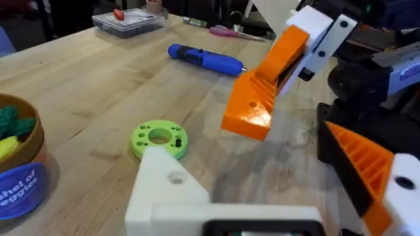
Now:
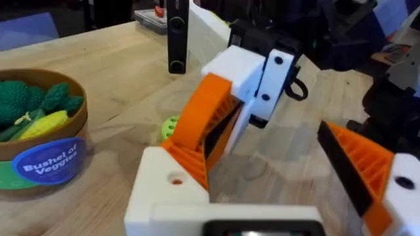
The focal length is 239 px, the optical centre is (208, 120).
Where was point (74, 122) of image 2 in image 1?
[27, 147]
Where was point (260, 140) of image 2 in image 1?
[235, 135]
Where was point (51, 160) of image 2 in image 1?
[6, 193]
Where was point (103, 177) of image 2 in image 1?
[72, 199]
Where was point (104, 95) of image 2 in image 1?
[65, 110]
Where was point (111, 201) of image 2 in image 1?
[83, 224]
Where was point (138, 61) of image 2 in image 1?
[100, 70]
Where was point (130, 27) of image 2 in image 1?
[89, 33]
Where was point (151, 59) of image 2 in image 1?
[115, 66]
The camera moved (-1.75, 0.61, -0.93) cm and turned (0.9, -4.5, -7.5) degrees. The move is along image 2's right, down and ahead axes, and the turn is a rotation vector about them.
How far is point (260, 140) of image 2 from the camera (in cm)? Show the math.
Same point in image 1: (235, 135)
Lens distortion: small
Without the rotation = (235, 135) rotated by (-0.9, 4.5, 7.5) degrees = (252, 144)
Shift in x = 252 - 260 = -8 px, too small to triangulate
Depth by eye ≈ 44.2 cm
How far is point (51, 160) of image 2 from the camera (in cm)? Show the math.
Same point in image 1: (6, 193)
Lens distortion: small
Without the rotation = (6, 193) rotated by (-0.9, 4.5, 7.5) degrees = (28, 168)
Shift in x = 28 - 51 = -23 px
Pixels from centre = 28 - 208 = -180 px
Depth = (focal length * move right - pixels from centre * move ahead) / shift = (239 * (-1.75) - (-180) * (-0.93)) / (-23) = (-418.25 - 167.4) / (-23) = -585.65 / (-23) = 25.5 cm
